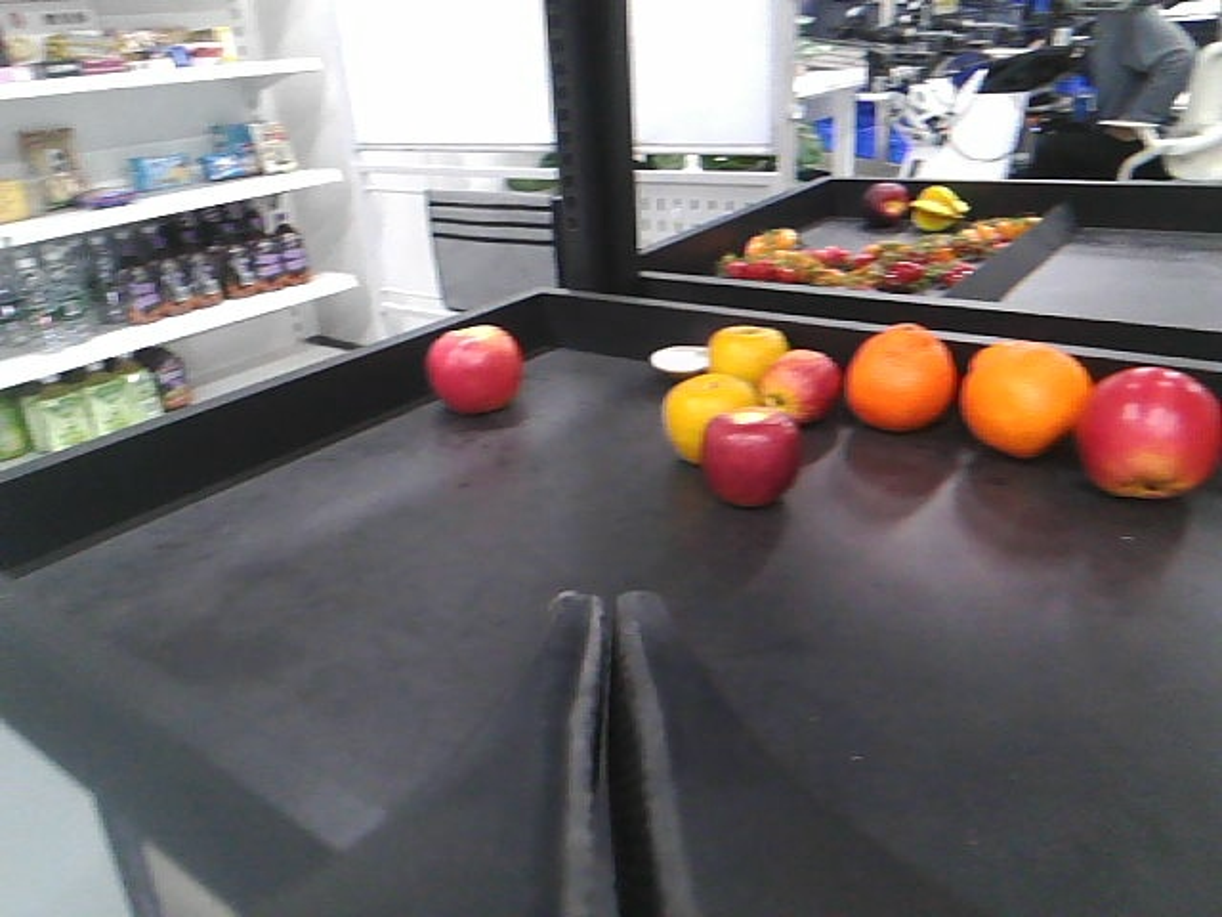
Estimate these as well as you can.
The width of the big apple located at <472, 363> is 4 inches.
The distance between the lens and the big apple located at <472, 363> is 37 inches.
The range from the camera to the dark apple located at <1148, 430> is 27 inches.
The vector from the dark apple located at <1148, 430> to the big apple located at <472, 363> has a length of 23 inches.
